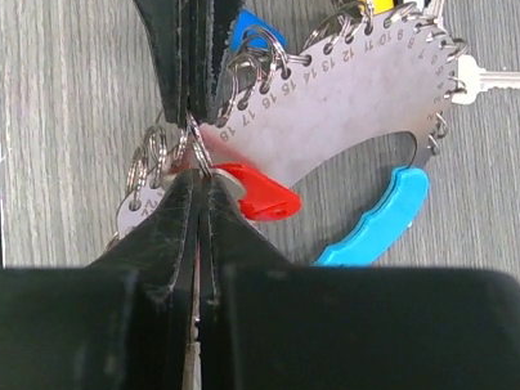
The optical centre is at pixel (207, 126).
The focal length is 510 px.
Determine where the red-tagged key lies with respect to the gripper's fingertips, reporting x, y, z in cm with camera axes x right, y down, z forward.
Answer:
(2.3, 0.8, 2.6)
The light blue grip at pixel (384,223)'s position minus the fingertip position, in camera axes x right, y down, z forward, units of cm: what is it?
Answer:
(8.4, 2.7, 8.3)
